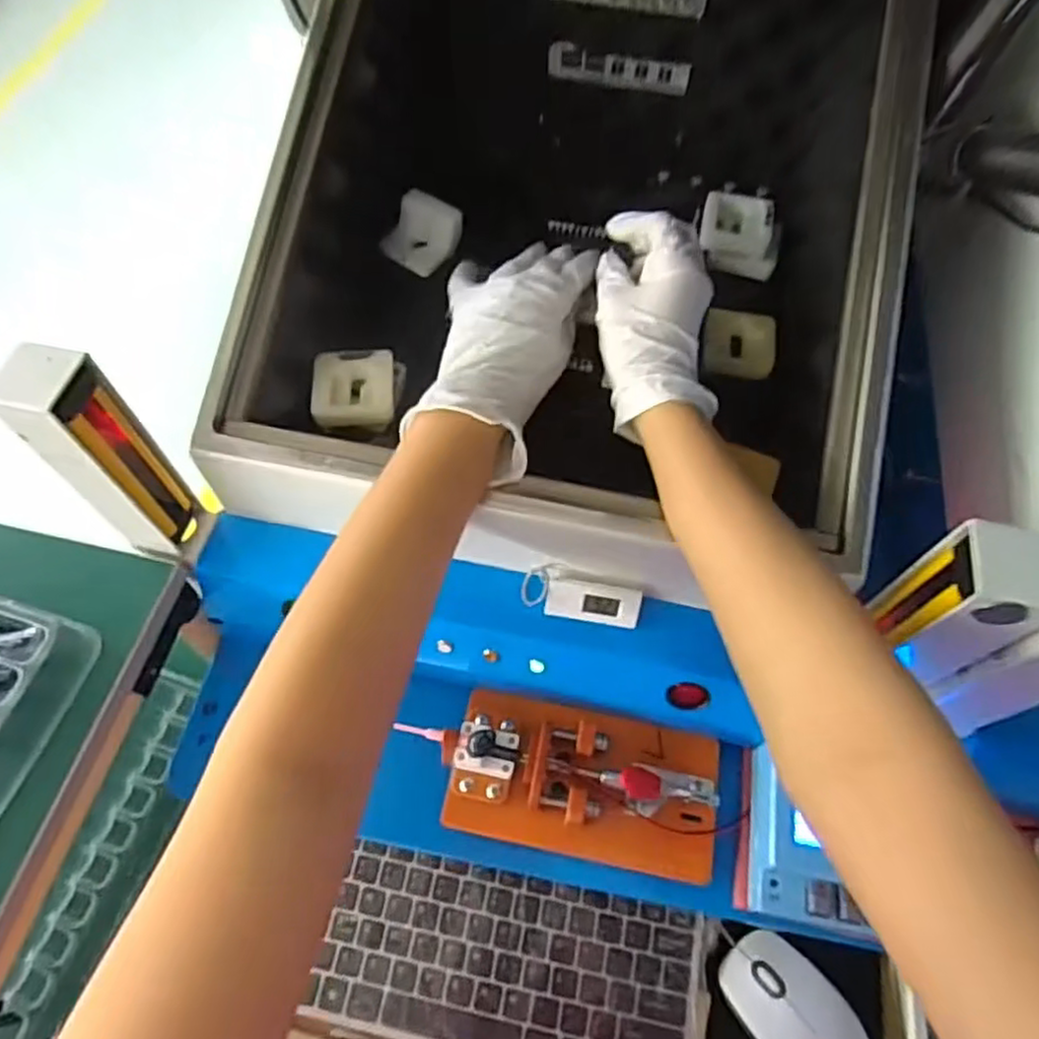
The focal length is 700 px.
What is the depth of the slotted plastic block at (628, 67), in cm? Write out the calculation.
Opposite edges: (547, 57), (688, 83)
Physical span: about 11.5 cm
Span in pixels = sqrt((688 - 547)^2 + (83 - 57)^2) = 143 px
Distance = focal length * physical span / span in pixels = 700 * 11.5 / 143 = 56.3 cm
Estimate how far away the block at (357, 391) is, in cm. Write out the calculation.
Opposite edges: (310, 391), (402, 391)
Physical span: about 5.9 cm
Span in pixels = 402 - 310 = 92 px
Distance = focal length * physical span / span in pixels = 700 * 5.9 / 92 = 44.9 cm
